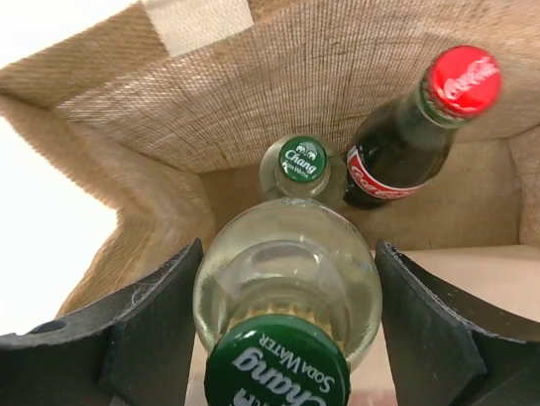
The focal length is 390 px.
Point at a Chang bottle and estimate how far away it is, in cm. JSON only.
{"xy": [287, 287], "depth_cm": 9.8}
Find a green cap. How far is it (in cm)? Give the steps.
Position in the image: (278, 375)
Opposite edges: (206, 375), (349, 375)
Apparent span = 349 - 206 = 143 px
Actual span ≈ 3.1 cm
Depth = focal length × actual span / apparent span = 390 × 3.1 / 143 = 8.5 cm
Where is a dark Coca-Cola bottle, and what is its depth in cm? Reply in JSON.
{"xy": [401, 145], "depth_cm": 19.4}
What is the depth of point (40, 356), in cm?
5.1
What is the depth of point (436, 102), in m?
0.144
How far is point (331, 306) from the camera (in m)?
0.100
